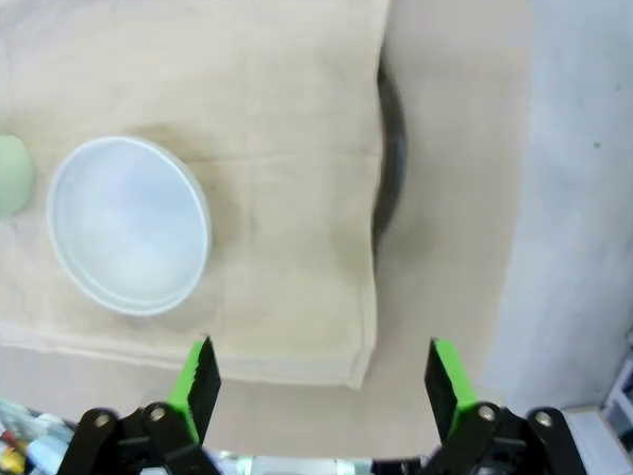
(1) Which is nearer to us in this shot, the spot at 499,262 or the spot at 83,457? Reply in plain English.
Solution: Going with the spot at 83,457.
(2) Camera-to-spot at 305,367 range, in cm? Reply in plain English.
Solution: It's roughly 31.2 cm from the lens.
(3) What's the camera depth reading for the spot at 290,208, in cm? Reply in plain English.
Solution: About 25.6 cm from the camera.
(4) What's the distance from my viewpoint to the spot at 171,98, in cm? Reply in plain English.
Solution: I'd estimate 23.3 cm.
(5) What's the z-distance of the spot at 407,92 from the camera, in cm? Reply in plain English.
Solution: 23.2 cm, roughly.
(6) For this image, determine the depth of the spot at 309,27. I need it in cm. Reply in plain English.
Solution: About 21.7 cm from the camera.
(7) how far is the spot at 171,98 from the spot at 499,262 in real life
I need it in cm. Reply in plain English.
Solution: ~26.2 cm
